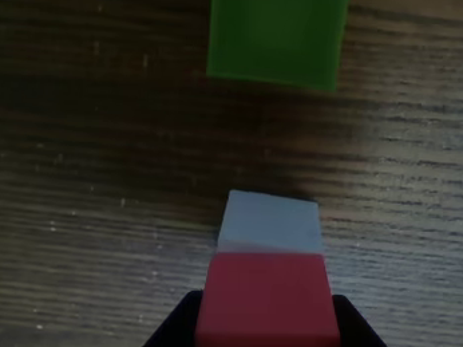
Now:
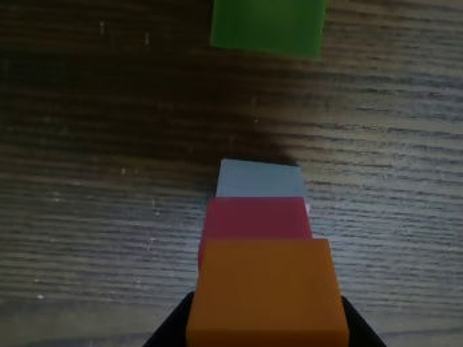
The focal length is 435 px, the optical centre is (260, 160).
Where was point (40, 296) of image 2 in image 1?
[40, 326]
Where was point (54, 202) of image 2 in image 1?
[50, 232]
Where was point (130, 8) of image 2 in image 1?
[127, 27]
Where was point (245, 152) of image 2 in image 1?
[255, 184]
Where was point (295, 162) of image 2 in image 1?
[311, 197]
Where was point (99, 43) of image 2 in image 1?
[95, 65]
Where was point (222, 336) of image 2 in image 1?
moved
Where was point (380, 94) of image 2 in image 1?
[409, 123]
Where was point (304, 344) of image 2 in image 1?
moved
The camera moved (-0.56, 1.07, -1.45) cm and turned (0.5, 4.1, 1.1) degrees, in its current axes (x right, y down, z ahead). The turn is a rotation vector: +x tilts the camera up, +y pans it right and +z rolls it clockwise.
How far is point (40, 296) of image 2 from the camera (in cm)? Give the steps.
In image 1: (40, 326)
Lens distortion: small
With the camera's turn undone = (40, 326) rotated by (-0.5, -4.1, -1.1) degrees = (2, 342)
Disparity in y = 342 − 296 = 46 px
Pixels from centre = 342 − 160 = 182 px
Depth = (focal length × move down − pixels from centre × move ahead) ÷ disparity = (435 × 1.07 − 182 × (-1.45)) ÷ 46 = (465.45 − (-263.9)) ÷ 46 = 729.35 ÷ 46 = 15.9 cm
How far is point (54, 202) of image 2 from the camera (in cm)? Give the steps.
In image 1: (50, 232)
Lens distortion: small
With the camera's turn undone = (50, 232) rotated by (-0.5, -4.1, -1.1) degrees = (11, 243)
Disparity in x = 11 − 54 = -43 px
Pixels from centre = 11 − 260 = -249 px
Depth = (focal length × move right − pixels from centre × move ahead) ÷ disparity = (435 × (-0.56) − (-249) × (-1.45)) ÷ (-43) = (-243.6 − 361.05) ÷ (-43) = -604.65 ÷ (-43) = 14.1 cm
